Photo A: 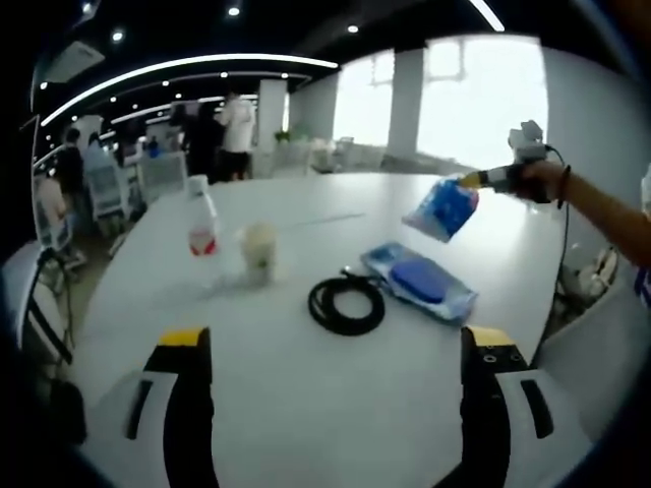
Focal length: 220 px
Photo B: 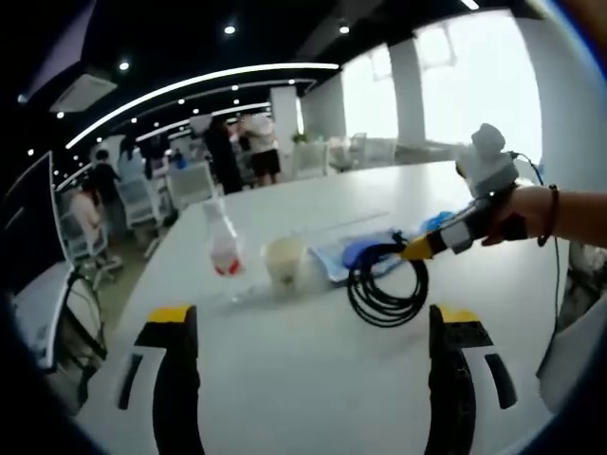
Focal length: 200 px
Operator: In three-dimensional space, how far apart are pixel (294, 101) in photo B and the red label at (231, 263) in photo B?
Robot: 581.4 centimetres.
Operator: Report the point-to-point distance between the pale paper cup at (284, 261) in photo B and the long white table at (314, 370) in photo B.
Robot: 16.7 centimetres.
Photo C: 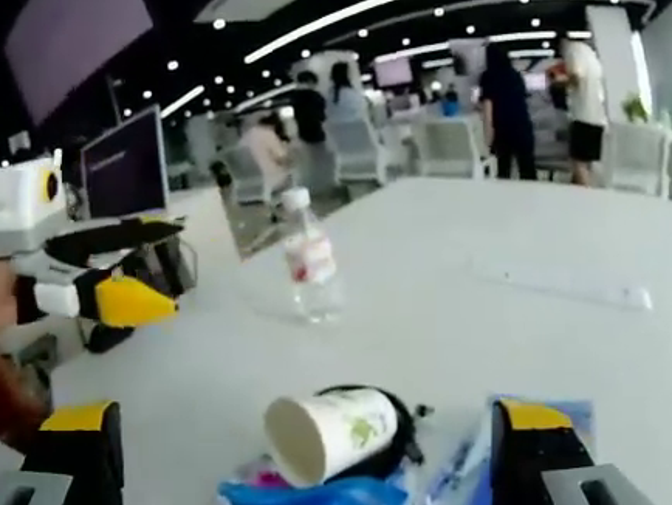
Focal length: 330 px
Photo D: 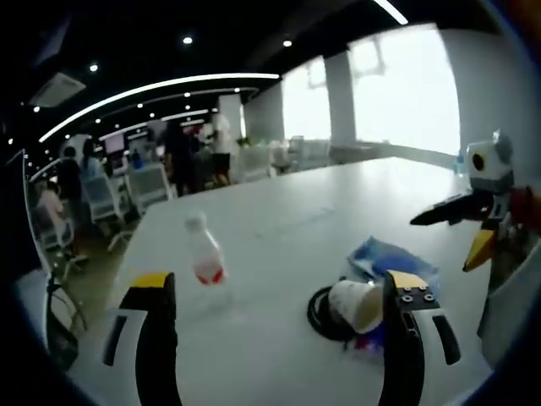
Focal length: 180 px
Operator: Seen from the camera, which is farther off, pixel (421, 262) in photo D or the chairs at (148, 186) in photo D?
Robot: The chairs at (148, 186) in photo D.
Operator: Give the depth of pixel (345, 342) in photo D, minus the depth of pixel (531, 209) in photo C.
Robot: -47.3 centimetres.
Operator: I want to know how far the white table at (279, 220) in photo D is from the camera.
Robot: 57.3 centimetres.
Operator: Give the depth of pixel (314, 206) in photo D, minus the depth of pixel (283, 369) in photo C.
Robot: 30.2 centimetres.
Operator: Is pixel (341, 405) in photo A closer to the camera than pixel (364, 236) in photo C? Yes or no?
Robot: Yes.
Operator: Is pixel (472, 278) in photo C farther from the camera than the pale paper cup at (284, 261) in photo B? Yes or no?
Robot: Yes.
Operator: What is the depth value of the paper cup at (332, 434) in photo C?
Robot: 18.5 centimetres.
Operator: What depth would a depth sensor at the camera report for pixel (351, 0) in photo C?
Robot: 333.7 centimetres.
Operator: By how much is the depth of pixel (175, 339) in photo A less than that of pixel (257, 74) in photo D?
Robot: 338.8 centimetres.
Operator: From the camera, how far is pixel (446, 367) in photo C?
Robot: 30.8 centimetres.
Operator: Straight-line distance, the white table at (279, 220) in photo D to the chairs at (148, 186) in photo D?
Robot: 193.7 centimetres.
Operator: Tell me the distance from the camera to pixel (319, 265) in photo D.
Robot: 35.9 centimetres.
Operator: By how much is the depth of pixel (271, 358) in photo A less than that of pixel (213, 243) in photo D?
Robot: 3.7 centimetres.
